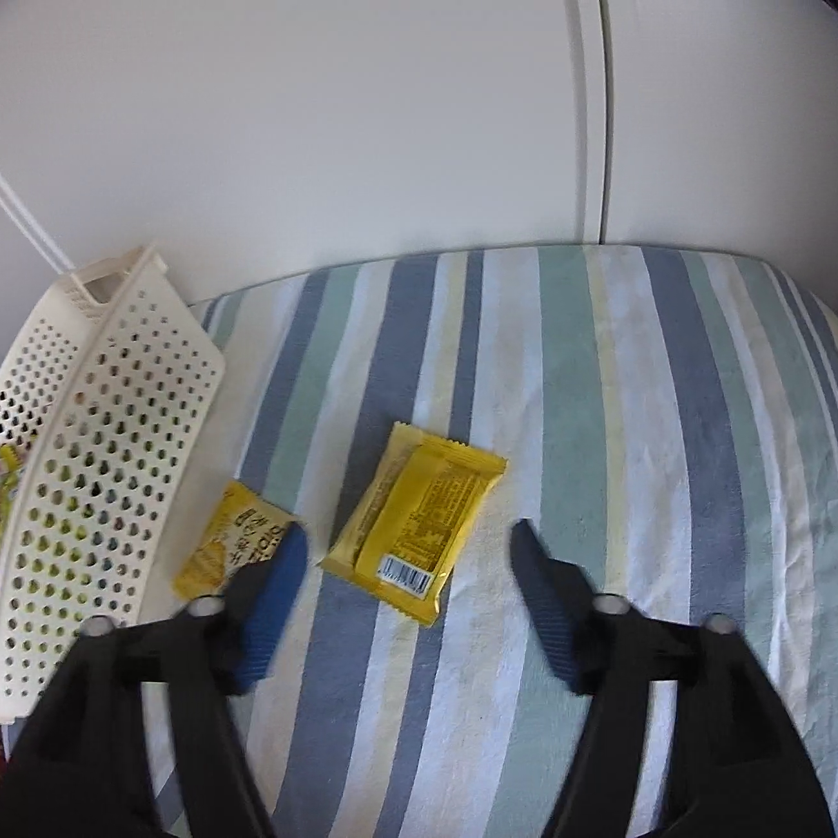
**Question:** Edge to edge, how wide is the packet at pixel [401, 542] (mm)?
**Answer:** Looks like 46mm.

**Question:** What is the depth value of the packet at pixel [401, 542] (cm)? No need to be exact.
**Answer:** About 15cm from the camera.

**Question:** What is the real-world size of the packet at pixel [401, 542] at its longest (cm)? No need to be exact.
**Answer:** It measures roughly 7cm.

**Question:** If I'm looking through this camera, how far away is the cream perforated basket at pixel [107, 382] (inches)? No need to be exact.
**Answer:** Its depth is about 6in.

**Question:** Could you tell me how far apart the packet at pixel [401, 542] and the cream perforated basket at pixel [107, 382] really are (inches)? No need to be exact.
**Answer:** The distance is about 6in.

